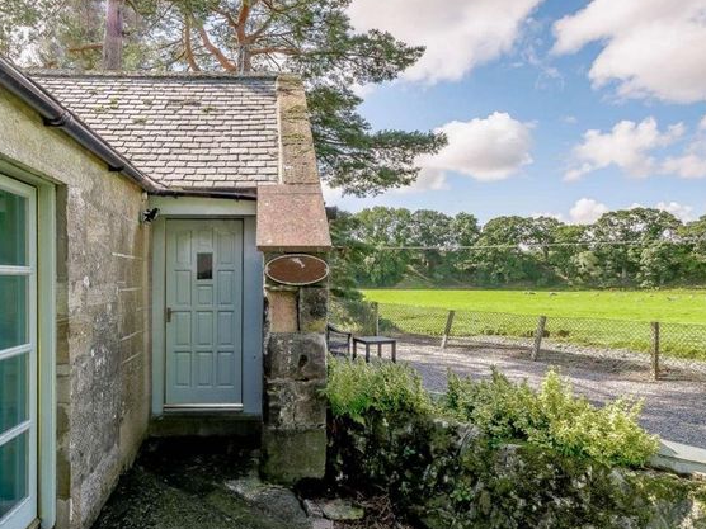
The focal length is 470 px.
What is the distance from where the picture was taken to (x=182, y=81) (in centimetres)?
839

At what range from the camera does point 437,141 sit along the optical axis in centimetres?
1378

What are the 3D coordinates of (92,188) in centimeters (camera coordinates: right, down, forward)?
(-205, -60, 368)

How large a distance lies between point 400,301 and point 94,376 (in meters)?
29.5

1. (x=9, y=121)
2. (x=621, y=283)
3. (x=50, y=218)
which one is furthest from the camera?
(x=621, y=283)

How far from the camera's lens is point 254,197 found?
5297 millimetres

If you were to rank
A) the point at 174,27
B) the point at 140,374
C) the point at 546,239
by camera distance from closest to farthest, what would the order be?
1. the point at 140,374
2. the point at 174,27
3. the point at 546,239

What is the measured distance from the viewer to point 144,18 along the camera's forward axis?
40.6ft

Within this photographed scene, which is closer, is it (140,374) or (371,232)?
(140,374)

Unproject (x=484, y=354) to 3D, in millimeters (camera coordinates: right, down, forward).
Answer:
(3875, 2658, 14042)

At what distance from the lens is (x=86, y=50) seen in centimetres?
1280

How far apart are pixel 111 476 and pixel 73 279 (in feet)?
6.54

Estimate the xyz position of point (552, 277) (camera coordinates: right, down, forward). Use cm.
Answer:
(2129, 134, 5066)

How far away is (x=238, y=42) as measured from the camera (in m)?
12.4

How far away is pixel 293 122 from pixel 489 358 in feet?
30.8

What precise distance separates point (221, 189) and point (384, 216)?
49.6 meters

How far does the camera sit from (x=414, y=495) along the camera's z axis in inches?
174

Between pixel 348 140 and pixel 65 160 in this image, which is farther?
pixel 348 140

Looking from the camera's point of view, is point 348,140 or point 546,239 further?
point 546,239

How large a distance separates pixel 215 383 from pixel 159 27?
11.0 meters

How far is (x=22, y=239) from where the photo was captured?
3.02m

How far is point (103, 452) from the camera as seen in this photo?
12.9ft

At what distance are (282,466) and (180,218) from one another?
317 centimetres
